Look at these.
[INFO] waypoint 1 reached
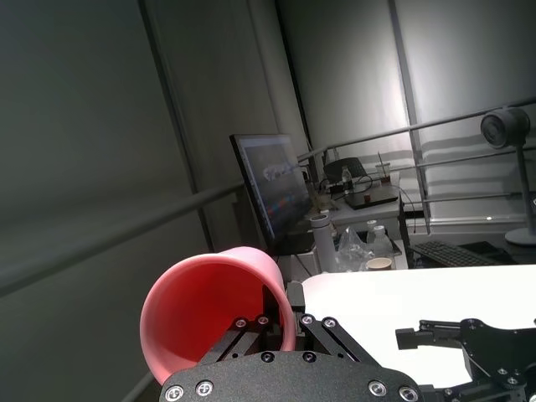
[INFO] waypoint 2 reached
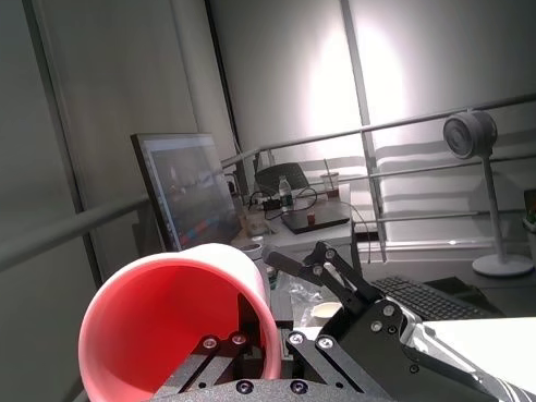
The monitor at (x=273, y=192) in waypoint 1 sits 1.1 m from the camera.
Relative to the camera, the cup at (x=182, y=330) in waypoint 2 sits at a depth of 0.2 m.
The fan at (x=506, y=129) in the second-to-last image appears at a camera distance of 2.1 m.
